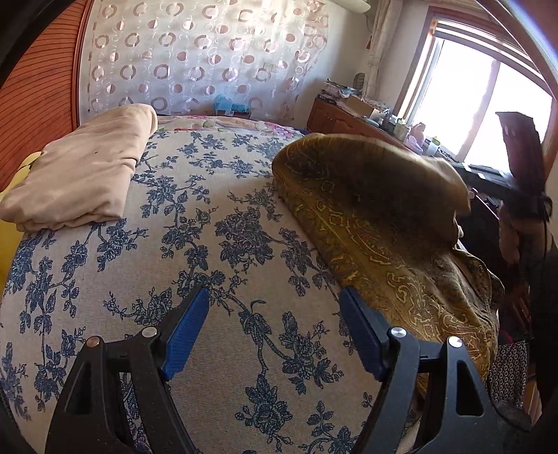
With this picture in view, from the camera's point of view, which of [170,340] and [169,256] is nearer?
[170,340]

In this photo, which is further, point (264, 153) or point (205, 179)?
point (264, 153)

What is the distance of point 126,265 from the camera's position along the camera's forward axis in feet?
0.456

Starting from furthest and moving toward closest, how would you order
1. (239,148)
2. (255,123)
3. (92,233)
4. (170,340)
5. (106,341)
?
(255,123) > (239,148) > (92,233) > (106,341) > (170,340)

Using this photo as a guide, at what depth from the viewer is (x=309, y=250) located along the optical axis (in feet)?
0.673

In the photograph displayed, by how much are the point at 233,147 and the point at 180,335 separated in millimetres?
309

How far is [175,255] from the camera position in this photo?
6.34 inches

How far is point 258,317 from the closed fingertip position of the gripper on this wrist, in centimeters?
2.9

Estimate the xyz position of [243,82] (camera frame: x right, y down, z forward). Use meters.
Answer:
(-0.285, -1.439, 1.651)

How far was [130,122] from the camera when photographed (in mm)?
214

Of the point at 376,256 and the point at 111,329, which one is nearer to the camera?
the point at 111,329

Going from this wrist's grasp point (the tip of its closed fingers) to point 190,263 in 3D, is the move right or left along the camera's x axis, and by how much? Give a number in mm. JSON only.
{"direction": "left", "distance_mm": 64}

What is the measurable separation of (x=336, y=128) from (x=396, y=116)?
2.065 feet

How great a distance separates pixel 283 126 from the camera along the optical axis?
4.704ft

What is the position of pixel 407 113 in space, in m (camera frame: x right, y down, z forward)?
(1.282, -1.165, 1.533)

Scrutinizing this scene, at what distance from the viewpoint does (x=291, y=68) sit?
5.405 feet

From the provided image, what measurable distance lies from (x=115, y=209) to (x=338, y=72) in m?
2.550

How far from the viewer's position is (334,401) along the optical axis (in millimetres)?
110

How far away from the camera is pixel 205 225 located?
7.55 inches

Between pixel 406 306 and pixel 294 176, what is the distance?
19.0 centimetres

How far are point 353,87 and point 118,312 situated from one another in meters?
2.654

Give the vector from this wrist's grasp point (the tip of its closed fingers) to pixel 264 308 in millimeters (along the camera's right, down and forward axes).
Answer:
(-6, 18, 21)

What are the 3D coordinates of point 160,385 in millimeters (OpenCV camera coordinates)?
(-34, 44, 46)

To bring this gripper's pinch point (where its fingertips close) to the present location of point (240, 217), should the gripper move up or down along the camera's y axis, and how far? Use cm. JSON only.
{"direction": "up", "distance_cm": 5.3}

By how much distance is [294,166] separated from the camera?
0.853 ft

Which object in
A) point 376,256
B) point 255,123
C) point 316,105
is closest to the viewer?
point 376,256

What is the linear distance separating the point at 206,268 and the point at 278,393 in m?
0.105
